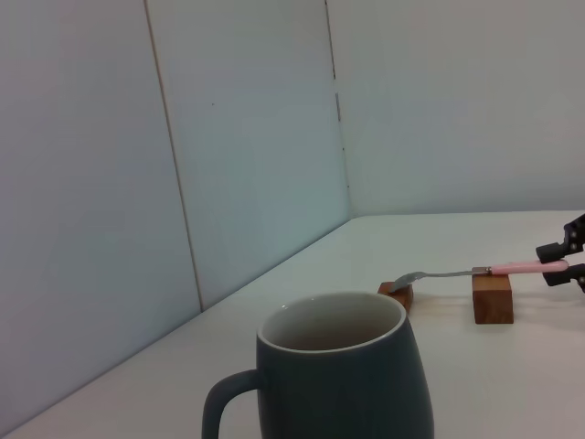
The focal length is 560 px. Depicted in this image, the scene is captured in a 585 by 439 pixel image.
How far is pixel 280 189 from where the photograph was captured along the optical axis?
71.5 cm

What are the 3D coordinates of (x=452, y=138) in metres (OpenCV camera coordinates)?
(0.239, -0.120, 0.804)

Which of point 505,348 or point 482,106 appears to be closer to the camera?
point 505,348

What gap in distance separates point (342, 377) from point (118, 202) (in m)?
0.30

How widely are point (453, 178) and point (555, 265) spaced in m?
0.36

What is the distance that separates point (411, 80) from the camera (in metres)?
0.81

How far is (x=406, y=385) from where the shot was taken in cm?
27.0

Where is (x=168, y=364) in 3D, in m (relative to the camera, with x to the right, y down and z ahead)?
(-0.100, 0.122, 0.477)

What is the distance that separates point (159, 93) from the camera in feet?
1.75

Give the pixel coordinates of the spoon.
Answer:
[528,268]

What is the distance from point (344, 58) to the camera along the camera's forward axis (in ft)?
2.76

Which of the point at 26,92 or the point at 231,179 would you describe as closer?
the point at 26,92

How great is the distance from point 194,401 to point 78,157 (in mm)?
214

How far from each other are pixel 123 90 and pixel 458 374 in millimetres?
360

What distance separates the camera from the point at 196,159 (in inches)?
22.67

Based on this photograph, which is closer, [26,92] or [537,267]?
[26,92]

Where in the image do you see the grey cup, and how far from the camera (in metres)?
(342, 384), 0.257 metres

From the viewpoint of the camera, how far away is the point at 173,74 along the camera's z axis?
0.55 meters

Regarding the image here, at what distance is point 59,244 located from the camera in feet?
1.44
